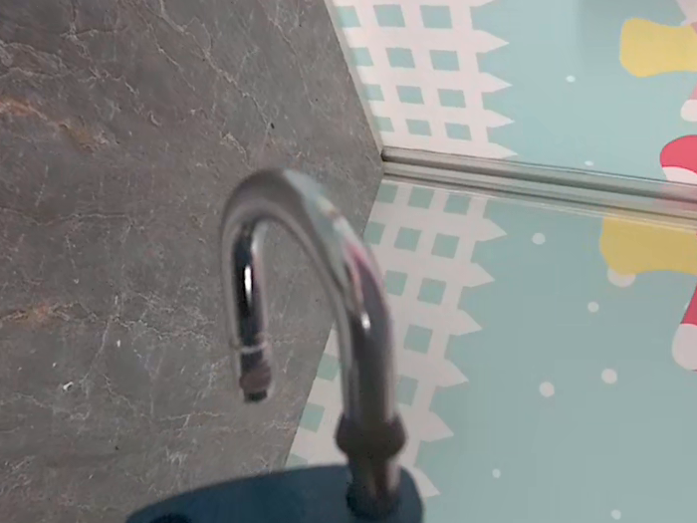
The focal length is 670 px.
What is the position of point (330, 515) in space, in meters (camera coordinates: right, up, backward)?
(-0.003, -0.030, -0.085)

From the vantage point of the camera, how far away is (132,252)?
0.442 metres

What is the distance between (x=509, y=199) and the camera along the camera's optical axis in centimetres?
86.5

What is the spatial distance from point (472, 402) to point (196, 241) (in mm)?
398

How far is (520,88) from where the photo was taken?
730 millimetres

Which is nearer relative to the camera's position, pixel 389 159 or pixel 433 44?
pixel 433 44

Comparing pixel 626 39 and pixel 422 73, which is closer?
pixel 626 39

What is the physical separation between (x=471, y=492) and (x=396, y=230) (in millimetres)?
316

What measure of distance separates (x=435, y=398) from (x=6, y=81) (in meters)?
0.581

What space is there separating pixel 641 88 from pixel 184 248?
0.471 metres

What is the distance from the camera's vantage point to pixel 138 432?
484 millimetres

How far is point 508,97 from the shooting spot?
748 mm

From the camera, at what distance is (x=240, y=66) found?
20.57 inches

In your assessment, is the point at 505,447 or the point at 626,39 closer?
the point at 626,39

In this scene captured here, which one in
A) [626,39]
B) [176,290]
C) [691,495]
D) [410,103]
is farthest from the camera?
[410,103]

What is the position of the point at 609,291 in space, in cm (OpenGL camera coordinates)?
(28.7, -2.9, -78.4)

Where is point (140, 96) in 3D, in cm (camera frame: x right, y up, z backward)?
(-13.7, 10.2, -42.2)

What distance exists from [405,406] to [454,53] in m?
0.372

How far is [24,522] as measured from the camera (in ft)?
1.284

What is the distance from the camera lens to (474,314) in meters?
0.814

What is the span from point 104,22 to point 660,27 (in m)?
0.479

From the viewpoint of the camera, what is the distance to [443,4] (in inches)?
25.96

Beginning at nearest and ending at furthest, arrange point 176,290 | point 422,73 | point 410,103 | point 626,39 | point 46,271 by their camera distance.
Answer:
point 46,271 < point 176,290 < point 626,39 < point 422,73 < point 410,103
